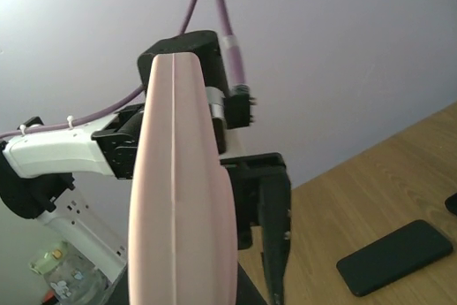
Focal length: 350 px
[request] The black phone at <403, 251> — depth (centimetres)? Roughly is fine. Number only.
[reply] 49
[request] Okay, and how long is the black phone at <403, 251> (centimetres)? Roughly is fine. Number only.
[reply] 15
